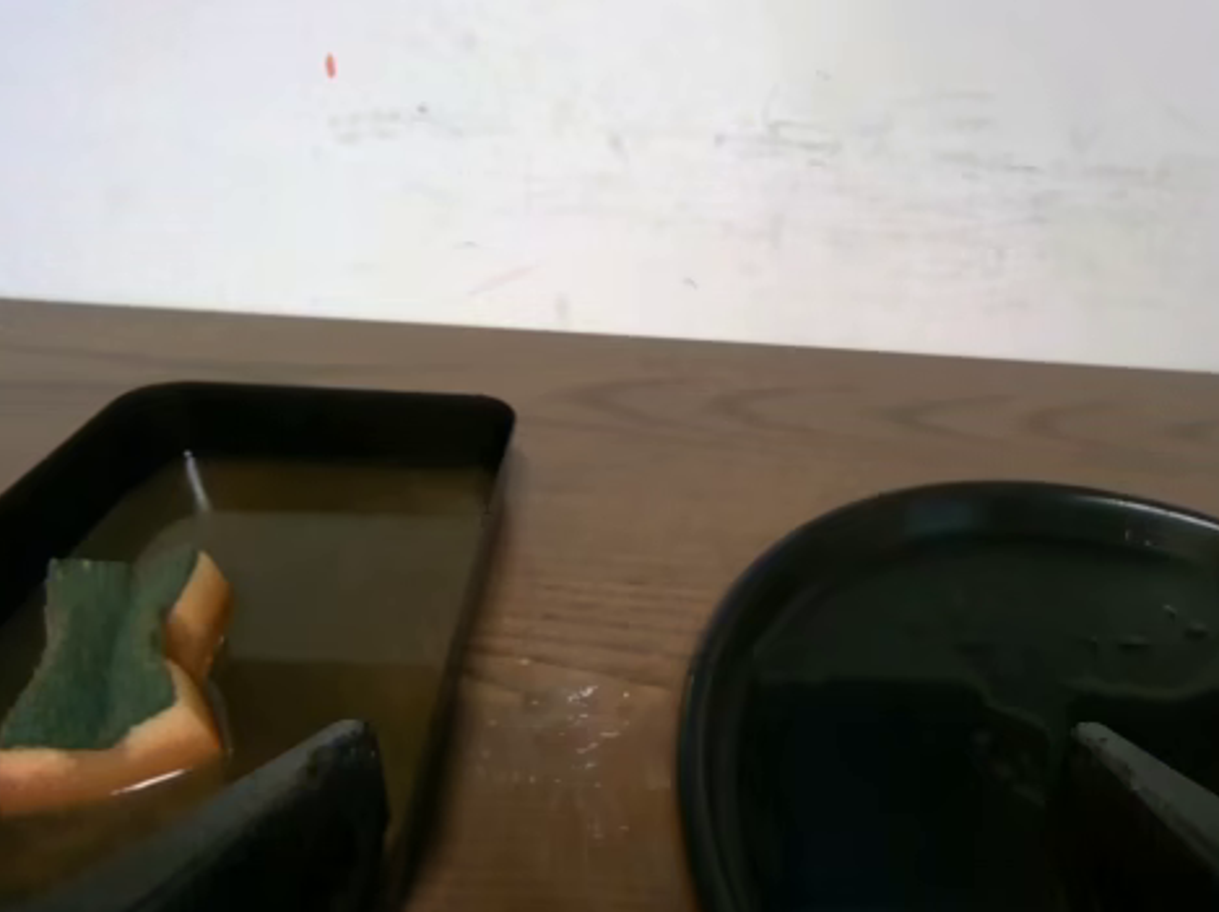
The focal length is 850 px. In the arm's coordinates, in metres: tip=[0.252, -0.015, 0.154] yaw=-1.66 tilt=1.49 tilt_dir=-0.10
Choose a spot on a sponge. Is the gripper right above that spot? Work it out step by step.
Sponge: at (107, 726)
Going straight down, the gripper lands: below the picture
Offset right in the picture ≈ -0.174 m
Offset up in the picture ≈ 0.112 m
Picture right, in the arm's axes = (cos(yaw), sin(yaw)) = (cos(-1.66), sin(-1.66)) = (-0.089, -0.996)
Picture up, in the arm's axes = (-sin(yaw), cos(yaw)) = (0.996, -0.089)
Move = offset right * picture right + offset up * picture up = -0.174 * (-0.089, -0.996) + 0.112 * (0.996, -0.089) = (0.127, 0.163) m
New position = tip + move = (0.252, -0.015) + (0.127, 0.163) = (0.379, 0.148) m
Distance to move = sqrt(0.127^2 + 0.163^2) = 0.207 m
Lined up (within 0.02 m)? 0.207 >= 0.02, so no
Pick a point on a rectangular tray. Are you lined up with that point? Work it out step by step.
Rectangular tray: at (328, 484)
Going straight down, the gripper lands: below the picture
Offset right in the picture ≈ -0.178 m
Offset up in the picture ≈ 0.286 m
Picture right, in the arm's axes = (cos(yaw), sin(yaw)) = (cos(-1.66), sin(-1.66)) = (-0.089, -0.996)
Picture up, in the arm's axes = (-sin(yaw), cos(yaw)) = (0.996, -0.089)
Move = offset right * picture right + offset up * picture up = -0.178 * (-0.089, -0.996) + 0.286 * (0.996, -0.089) = (0.301, 0.152) m
New position = tip + move = (0.252, -0.015) + (0.301, 0.152) = (0.553, 0.137) m
Distance to move = sqrt(0.301^2 + 0.152^2) = 0.337 m
Lined up (within 0.02 m)? 0.337 >= 0.02, so no
